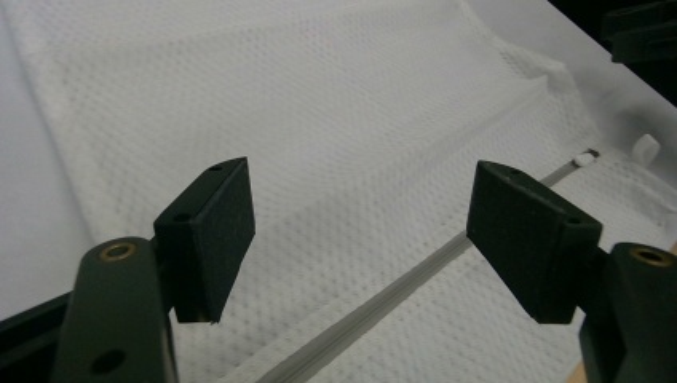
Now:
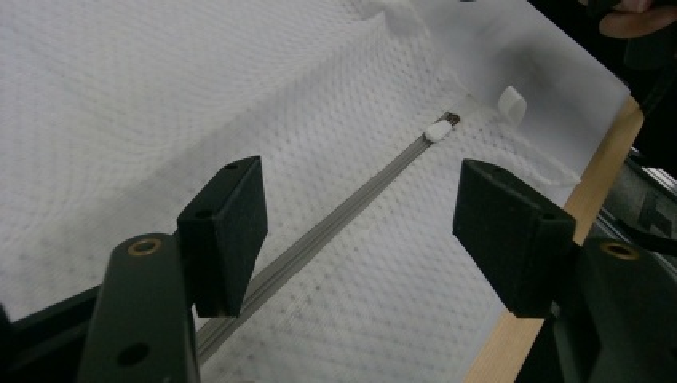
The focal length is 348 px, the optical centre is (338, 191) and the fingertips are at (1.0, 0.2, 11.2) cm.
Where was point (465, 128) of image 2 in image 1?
[603, 161]
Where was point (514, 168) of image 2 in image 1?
[645, 195]
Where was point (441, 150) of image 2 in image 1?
[586, 173]
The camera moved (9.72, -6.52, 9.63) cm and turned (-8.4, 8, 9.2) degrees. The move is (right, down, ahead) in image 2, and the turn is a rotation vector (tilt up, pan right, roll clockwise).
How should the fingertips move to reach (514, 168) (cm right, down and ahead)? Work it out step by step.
In image 1: (645, 195)
Lens distortion: small
With the camera's turn undone = (645, 195) rotated by (8.4, -8, -9.2) degrees = (565, 104)
Parallax in y = 104 - 168 = -64 px
Pixels from centre = 104 - 191 = -87 px
Depth = (focal length · move down - pixels from centre · move ahead) / parallax = (348 · (-6.52) - (-87) · 9.63) / (-64) = (-2268.96 - (-837.81)) / (-64) = -1431.15 / (-64) = 22.4 cm
Right of the camera = (x - centre x) · depth / focal length = (514 - 338) · 22.4 / 348 = 11.3 cm
Down from the camera = (y - centre y) · depth / focal length = (168 - 191) · 22.4 / 348 = -1.5 cm
From the fingertips = (right, down, depth) - fingertips = (11.3, -1.5, 22.4) - (1.0, 0.2, 11.2) = (10.3, -1.7, 11.2) cm
Between the fingers? no
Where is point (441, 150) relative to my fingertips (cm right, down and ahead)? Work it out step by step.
In image 1: (586, 173)
Lens distortion: small
With the camera's turn undone = (586, 173) rotated by (8.4, -8, -9.2) degrees = (515, 91)
Parallax in x = 515 - 441 = 74 px
Pixels from centre = 515 - 338 = 177 px
Depth = (focal length · move right - pixels from centre · move ahead) / parallax = (348 · 9.72 - 177 · 9.63) / 74 = (3382.56 - 1704.51) / 74 = 1678.05 / 74 = 22.7 cm
Right of the camera = (x - centre x) · depth / focal length = (441 - 338) · 22.7 / 348 = 6.7 cm
Down from the camera = (y - centre y) · depth / focal length = (150 - 191) · 22.7 / 348 = -2.7 cm
From the fingertips = (right, down, depth) - fingertips = (6.7, -2.7, 22.7) - (1.0, 0.2, 11.2) = (5.7, -2.9, 11.5) cm
Between the fingers? no
